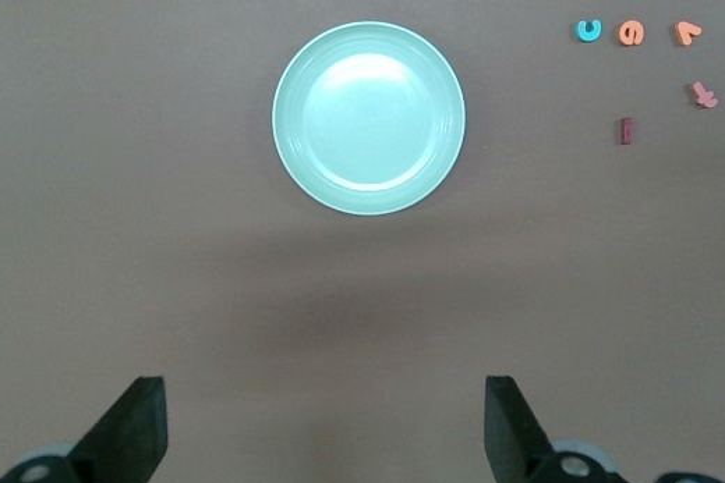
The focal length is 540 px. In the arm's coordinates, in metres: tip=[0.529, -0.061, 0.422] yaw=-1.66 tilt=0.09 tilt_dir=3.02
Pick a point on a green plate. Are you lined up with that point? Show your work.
Green plate: pixel (370, 117)
Where the gripper would land: (352, 174)
Gap right in the picture ~ 0.019 m
Gap up in the picture ~ 0.060 m
Picture right, in the arm's axes = (cos(yaw), sin(yaw)) = (cos(-1.66), sin(-1.66)) = (-0.089, -0.996)
Picture up, in the arm's axes = (-sin(yaw), cos(yaw)) = (0.996, -0.089)
Move = gap right * picture right + gap up * picture up = 0.019 * (-0.089, -0.996) + 0.060 * (0.996, -0.089) = (0.058, -0.024) m
New position = tip + move = (0.529, -0.061) + (0.058, -0.024) = (0.587, -0.085) m
Length of the move = sqrt(0.058**2 + (-0.024)**2) = 0.063 m
Lined up (within 0.02 m)? 0.063 >= 0.02, so no
